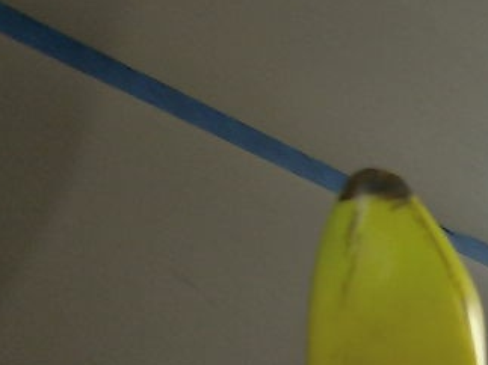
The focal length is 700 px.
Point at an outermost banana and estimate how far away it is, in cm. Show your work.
Location: (396, 341)
Edge pixels: (310, 318), (482, 318)
Size in the image = 482 − 310 = 172 px
Real size ≈ 3.6 cm
Distance from the camera = focal length × real size / size in the image = 700 × 3.6 / 172 = 14.7 cm
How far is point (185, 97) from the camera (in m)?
0.287
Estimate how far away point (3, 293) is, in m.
0.259
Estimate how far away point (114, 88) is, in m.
0.275
